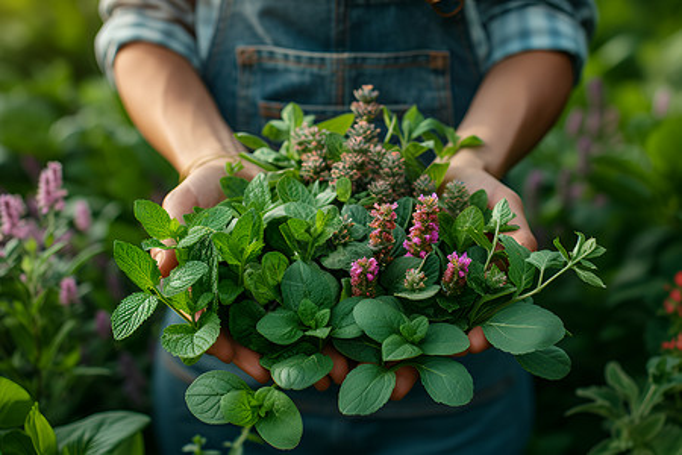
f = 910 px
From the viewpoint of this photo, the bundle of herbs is 786 mm away.
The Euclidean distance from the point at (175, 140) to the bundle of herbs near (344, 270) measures 286 mm.
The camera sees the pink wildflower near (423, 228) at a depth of 746 mm.
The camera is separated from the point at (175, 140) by 966 mm.
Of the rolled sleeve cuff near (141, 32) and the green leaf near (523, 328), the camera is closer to the green leaf.
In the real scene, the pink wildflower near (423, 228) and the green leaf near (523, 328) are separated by 114 mm, point to point.
